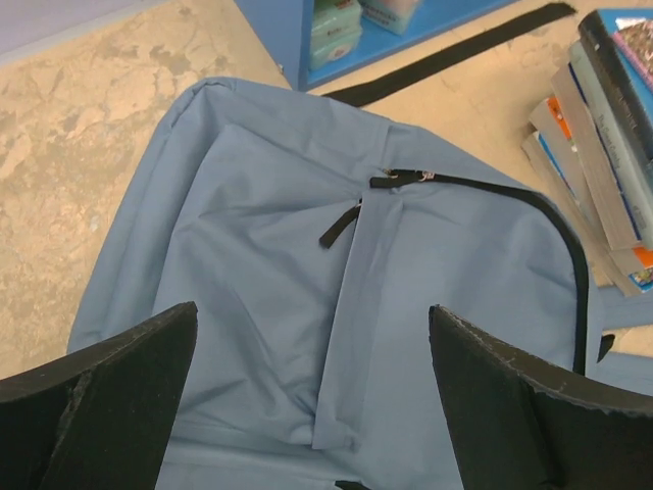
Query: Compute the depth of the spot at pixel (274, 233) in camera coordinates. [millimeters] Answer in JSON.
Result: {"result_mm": 330}
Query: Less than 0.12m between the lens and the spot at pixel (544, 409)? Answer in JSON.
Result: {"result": true}
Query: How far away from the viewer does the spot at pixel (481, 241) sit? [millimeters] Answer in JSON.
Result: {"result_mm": 376}
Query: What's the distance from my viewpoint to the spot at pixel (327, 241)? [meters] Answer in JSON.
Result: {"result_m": 0.343}
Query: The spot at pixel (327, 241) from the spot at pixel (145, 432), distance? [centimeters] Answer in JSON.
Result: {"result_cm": 24.7}
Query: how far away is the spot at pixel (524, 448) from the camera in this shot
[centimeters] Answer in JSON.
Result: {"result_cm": 7.6}
